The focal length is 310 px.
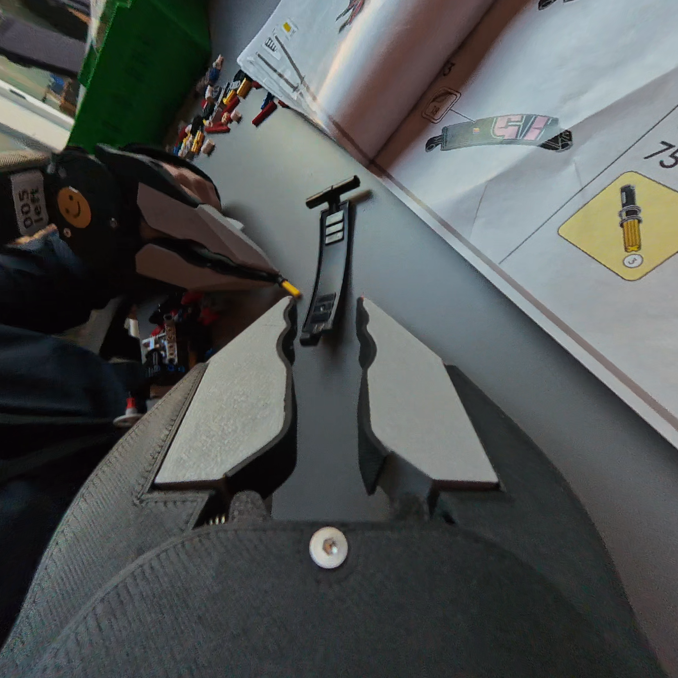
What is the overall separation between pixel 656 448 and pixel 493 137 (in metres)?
0.130

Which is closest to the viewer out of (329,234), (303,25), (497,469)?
(497,469)

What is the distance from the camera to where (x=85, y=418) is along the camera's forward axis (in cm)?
31.9

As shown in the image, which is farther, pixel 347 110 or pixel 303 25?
pixel 303 25

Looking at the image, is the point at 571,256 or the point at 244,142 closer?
the point at 571,256

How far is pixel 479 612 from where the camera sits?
0.045 meters

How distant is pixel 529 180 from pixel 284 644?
0.513 ft

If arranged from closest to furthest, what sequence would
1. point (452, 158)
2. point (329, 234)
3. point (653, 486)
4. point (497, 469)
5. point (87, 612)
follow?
1. point (87, 612)
2. point (497, 469)
3. point (653, 486)
4. point (452, 158)
5. point (329, 234)

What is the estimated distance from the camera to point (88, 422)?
318 millimetres

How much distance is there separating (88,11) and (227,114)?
9.890 ft

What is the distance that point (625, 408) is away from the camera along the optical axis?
0.102m

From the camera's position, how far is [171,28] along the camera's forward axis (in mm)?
372

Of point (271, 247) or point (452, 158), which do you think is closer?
point (452, 158)

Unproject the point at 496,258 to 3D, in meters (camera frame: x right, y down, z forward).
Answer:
(0.064, -0.033, 0.130)

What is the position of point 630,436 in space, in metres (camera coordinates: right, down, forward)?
(0.089, 0.029, 0.100)

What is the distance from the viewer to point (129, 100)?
42.7cm

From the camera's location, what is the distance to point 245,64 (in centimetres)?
30.7

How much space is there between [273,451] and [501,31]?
0.666 feet

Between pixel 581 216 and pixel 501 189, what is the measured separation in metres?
0.032

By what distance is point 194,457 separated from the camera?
0.219 feet

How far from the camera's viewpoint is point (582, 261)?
112 mm

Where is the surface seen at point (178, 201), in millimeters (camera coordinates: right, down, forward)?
(-103, -88, 195)

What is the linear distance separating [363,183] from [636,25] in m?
0.120
